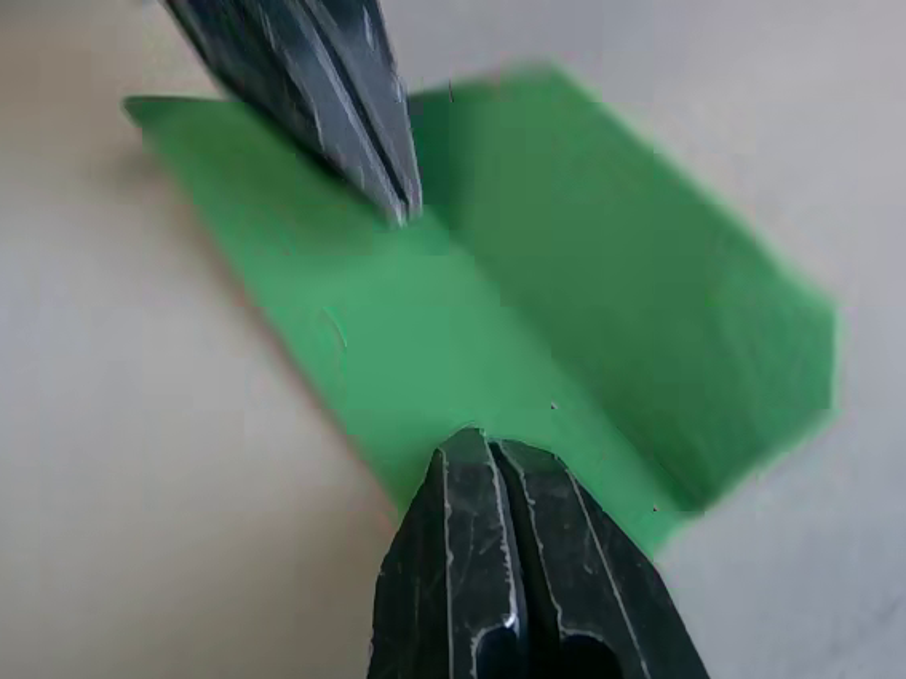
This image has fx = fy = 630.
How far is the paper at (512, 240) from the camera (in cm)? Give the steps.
Physical size ≈ 7.4 cm
Opposite edges: (312, 381), (646, 146)
Apparent size = √((646 - 312)² + (381 - 146)²) = 408 px
Distance from the camera = focal length × physical size / apparent size = 630 × 7.4 / 408 = 11.4 cm
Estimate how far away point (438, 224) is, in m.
0.122
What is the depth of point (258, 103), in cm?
11.1
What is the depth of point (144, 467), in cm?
10.7
